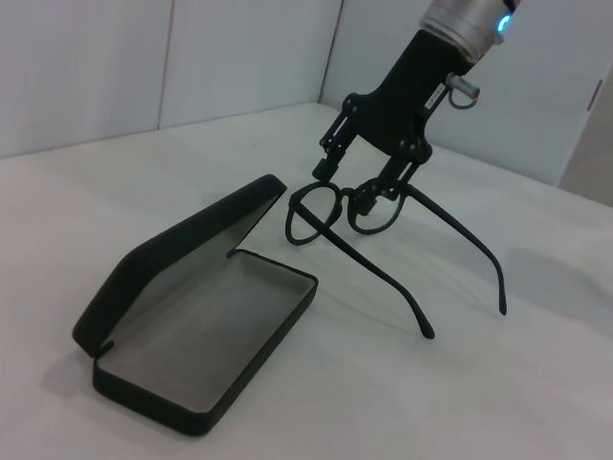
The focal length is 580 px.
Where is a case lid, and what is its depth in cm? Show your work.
Pixel: (250, 201)
Endpoints: (73, 336), (274, 177)
Span in pixels = sqrt((274 - 73)^2 + (336 - 177)^2) = 256 px
Actual span ≈ 15.0 cm
Depth = focal length * actual span / span in pixels = 580 * 15.0 / 256 = 34.0 cm
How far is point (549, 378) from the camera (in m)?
0.394
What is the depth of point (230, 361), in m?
0.315
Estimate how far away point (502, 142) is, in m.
0.858
